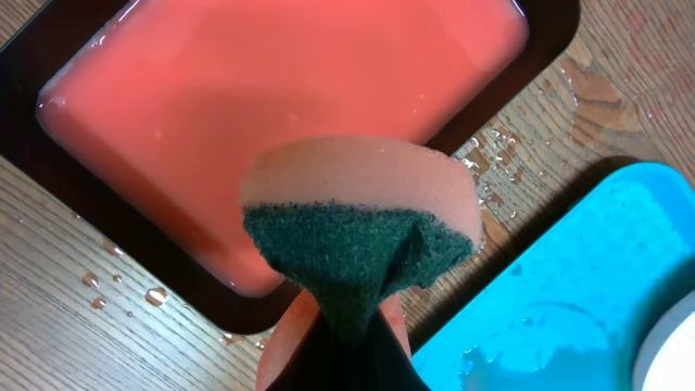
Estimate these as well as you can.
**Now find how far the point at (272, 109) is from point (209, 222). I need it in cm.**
approximately 8.0 cm

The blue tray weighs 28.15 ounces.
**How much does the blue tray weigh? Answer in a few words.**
28.15 ounces

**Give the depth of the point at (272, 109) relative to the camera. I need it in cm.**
approximately 21.2 cm

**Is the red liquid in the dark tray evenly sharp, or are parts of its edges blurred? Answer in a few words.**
Parts of its edges are blurred

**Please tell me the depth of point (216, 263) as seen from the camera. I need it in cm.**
approximately 22.6 cm

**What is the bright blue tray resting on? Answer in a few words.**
A wooden surface

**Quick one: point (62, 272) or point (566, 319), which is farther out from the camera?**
point (566, 319)

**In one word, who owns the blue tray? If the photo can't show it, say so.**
Unknown

